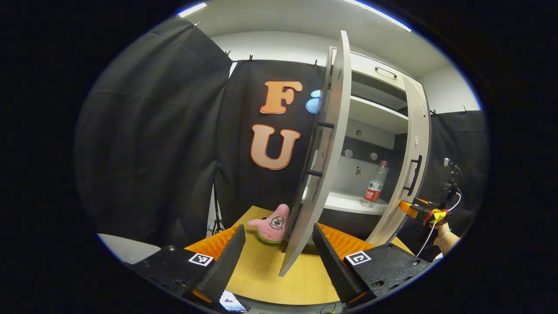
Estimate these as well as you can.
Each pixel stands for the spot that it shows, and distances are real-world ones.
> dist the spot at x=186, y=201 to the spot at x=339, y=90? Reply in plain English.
Around 941mm, point to point.
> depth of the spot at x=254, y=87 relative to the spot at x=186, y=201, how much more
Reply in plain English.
My estimate is 219mm.
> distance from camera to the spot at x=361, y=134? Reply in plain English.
I'd say 680mm.
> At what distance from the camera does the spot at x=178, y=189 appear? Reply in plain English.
634mm.
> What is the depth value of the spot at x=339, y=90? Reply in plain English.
Estimated at 217mm.
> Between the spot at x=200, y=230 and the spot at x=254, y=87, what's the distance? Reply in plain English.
That's roughly 1265mm.
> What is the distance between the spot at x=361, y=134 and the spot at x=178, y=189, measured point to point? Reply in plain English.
Roughly 1105mm in a straight line.
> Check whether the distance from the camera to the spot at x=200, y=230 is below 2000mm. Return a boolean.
true
